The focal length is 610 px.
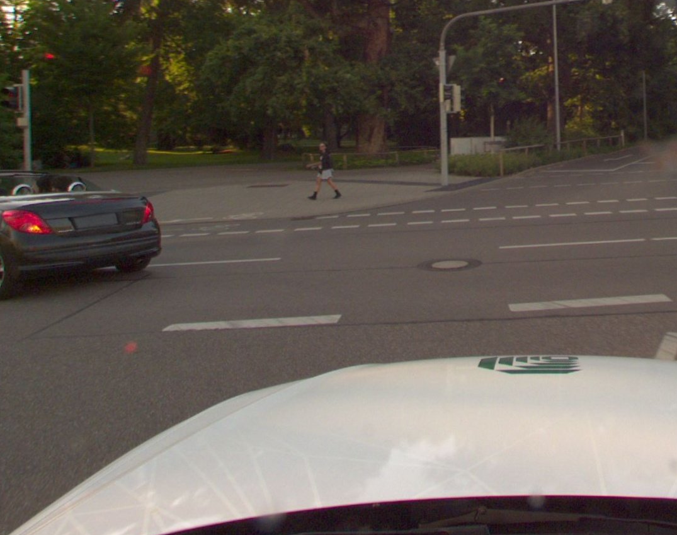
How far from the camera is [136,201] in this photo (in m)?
8.20

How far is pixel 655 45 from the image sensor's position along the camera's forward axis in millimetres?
31363

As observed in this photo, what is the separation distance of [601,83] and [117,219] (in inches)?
1253

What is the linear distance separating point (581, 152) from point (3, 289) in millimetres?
25484

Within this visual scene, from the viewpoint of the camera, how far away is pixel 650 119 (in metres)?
53.7

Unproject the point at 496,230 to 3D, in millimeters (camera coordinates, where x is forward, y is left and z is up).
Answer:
(10163, -2636, 519)

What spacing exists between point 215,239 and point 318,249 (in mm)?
3137

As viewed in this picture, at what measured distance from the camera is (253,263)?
30.1 ft

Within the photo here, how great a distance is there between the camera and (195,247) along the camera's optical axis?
1128cm

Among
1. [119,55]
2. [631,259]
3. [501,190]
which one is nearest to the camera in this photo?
[631,259]

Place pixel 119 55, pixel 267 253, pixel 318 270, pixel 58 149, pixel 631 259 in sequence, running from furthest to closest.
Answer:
pixel 58 149 → pixel 119 55 → pixel 267 253 → pixel 318 270 → pixel 631 259

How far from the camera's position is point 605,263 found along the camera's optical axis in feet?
22.6

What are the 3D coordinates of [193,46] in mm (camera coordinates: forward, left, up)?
(41004, 8911, 13807)

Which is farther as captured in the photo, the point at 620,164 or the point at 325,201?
the point at 620,164

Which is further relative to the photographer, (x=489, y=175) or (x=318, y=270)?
(x=489, y=175)

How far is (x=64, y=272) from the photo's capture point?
25.1 feet

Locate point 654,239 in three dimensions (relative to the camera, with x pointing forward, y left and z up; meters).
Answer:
(8.09, -4.47, 0.26)

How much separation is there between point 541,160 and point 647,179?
22.7ft

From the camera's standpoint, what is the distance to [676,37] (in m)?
32.4

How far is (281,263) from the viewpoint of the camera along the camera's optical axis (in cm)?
893

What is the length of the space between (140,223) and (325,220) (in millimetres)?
5976

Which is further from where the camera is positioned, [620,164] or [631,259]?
[620,164]

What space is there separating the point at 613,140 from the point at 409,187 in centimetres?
2435
